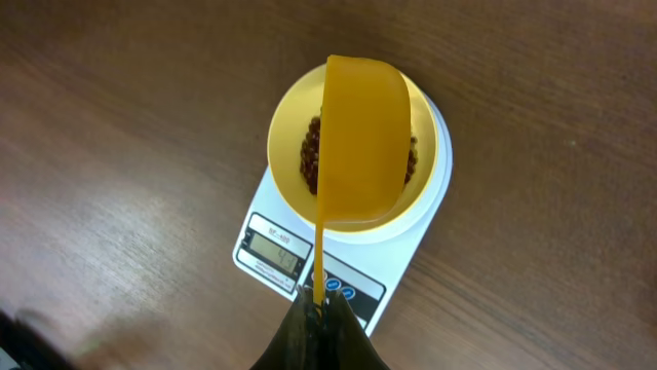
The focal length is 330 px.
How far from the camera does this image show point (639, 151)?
0.824 ft

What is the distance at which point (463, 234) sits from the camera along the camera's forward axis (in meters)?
0.286

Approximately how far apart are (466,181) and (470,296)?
0.323ft

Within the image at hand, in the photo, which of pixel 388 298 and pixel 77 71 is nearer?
pixel 388 298

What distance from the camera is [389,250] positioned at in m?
0.280

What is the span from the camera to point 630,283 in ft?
0.825

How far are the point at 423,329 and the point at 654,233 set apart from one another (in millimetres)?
190

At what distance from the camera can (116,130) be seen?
398mm

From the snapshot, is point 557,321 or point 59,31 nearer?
point 557,321

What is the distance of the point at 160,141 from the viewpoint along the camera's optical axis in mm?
379

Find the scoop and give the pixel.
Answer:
(361, 139)

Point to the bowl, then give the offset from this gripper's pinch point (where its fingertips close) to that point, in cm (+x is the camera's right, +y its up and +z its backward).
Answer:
(291, 134), offset (-2.6, 7.3, -16.2)

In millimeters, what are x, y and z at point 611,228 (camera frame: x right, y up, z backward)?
(221, -34, -255)

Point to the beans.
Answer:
(311, 154)

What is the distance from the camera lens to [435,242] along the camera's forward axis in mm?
292

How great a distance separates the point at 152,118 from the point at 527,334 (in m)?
0.431

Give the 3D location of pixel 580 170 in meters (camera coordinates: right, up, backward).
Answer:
(0.202, 0.011, -0.262)

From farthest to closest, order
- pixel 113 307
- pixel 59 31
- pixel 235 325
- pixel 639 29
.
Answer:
pixel 59 31 > pixel 113 307 > pixel 235 325 > pixel 639 29

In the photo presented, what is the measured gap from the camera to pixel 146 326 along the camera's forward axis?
1.253 ft

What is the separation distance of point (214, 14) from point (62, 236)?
1.105 feet
